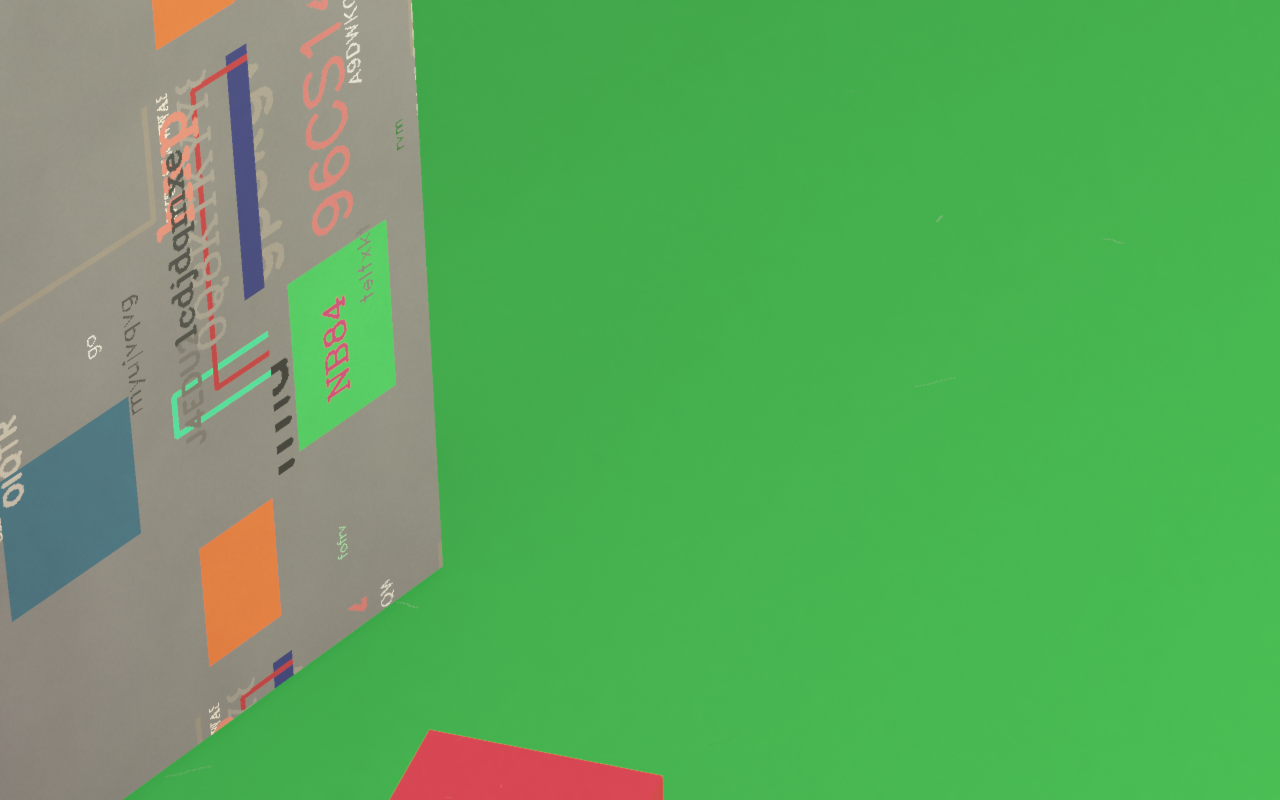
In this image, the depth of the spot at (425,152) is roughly 4.8 feet.
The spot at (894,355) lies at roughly 4.6 feet from the camera.
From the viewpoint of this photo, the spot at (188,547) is 4.1 feet away.
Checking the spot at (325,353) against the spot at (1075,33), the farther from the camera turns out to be the spot at (1075,33).
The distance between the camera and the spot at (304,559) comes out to 4.2 feet.
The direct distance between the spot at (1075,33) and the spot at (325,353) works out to 1.0 feet.
